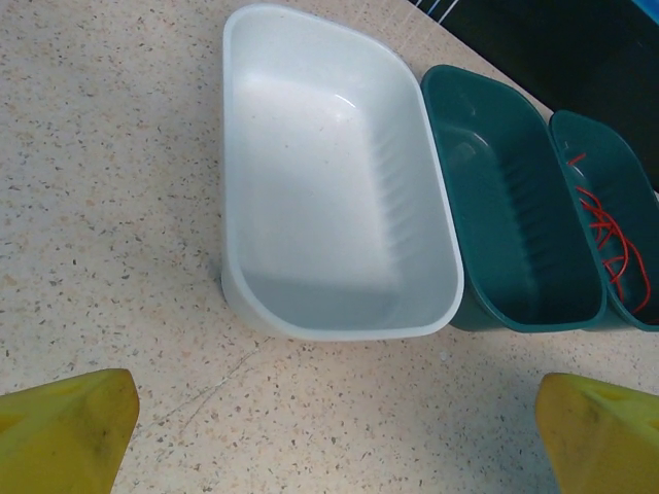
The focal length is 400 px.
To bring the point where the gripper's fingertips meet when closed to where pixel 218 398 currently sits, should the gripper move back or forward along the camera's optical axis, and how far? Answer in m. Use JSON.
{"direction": "forward", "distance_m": 0.146}

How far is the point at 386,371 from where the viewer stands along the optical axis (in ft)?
0.972

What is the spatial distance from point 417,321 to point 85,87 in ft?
0.904

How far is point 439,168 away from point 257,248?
148 mm

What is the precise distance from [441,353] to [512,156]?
0.782ft

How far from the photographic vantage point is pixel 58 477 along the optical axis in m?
0.070

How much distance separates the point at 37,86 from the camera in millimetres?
259

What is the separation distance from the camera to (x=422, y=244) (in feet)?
1.000

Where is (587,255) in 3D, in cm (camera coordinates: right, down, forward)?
(23.2, 0.8, 35.7)

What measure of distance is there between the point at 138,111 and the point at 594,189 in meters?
0.529

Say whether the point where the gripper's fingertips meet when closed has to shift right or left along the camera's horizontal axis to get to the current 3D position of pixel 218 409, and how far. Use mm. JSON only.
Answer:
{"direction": "left", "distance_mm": 67}

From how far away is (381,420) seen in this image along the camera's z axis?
11.02 inches

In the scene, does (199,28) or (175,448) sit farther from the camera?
(199,28)

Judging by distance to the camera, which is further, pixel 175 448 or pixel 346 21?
pixel 346 21

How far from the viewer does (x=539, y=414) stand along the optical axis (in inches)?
3.65

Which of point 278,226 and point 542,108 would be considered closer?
point 278,226

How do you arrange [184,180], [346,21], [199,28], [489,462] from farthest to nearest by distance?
1. [346,21]
2. [199,28]
3. [489,462]
4. [184,180]

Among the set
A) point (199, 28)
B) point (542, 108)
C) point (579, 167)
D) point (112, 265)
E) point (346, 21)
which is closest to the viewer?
point (112, 265)

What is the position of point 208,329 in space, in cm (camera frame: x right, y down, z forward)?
(-7.6, 5.2, 25.1)

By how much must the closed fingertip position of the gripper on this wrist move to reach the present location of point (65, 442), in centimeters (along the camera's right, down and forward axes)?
(-4.9, 0.1, -2.2)

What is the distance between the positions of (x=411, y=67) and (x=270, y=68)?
195 millimetres

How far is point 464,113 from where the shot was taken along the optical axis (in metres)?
0.420

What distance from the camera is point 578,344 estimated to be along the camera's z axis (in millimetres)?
405

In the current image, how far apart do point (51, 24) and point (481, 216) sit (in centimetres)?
39.2

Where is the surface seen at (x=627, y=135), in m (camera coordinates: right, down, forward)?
(0.431, -0.161, 0.573)

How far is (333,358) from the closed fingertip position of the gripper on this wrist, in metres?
0.193

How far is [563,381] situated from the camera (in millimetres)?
84
